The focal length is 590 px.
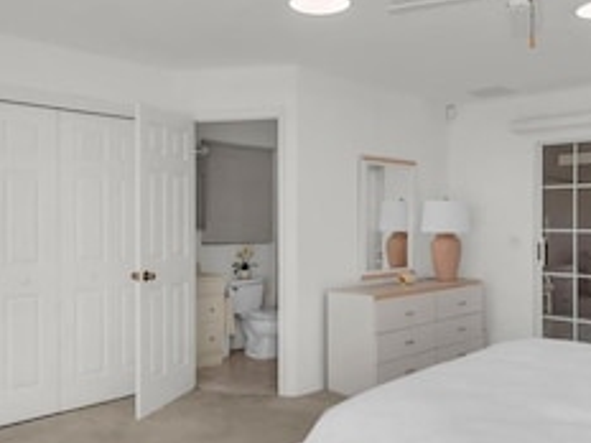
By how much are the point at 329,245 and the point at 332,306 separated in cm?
49

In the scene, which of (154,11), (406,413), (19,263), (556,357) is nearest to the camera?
(406,413)

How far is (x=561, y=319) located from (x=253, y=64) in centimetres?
361

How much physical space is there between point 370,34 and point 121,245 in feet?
7.60

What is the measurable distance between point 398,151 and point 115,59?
97.4 inches

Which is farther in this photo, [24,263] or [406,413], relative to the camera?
[24,263]

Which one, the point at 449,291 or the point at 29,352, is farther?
the point at 449,291

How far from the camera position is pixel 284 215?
14.7 feet

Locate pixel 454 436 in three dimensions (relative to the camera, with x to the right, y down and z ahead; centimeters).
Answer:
(44, 59, 162)

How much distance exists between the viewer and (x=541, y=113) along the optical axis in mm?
5197

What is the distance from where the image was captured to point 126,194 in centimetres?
444

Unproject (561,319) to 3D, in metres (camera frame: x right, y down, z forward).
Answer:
(2.49, 0.90, 5.40)

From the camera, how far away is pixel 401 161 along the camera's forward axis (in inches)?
208

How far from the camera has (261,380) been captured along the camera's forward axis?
4886mm

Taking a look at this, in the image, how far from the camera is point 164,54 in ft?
13.8

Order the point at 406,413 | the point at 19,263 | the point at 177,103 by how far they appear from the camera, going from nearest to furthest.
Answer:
the point at 406,413
the point at 19,263
the point at 177,103

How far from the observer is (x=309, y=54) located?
4.11 meters

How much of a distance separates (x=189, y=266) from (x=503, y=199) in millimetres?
2957

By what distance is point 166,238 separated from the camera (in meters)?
4.44

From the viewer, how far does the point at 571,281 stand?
5.32 metres

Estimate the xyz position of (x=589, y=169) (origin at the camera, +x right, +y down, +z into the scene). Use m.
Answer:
(2.65, -0.47, 5.19)

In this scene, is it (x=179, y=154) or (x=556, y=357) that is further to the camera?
(x=179, y=154)

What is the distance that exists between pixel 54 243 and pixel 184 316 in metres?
1.09
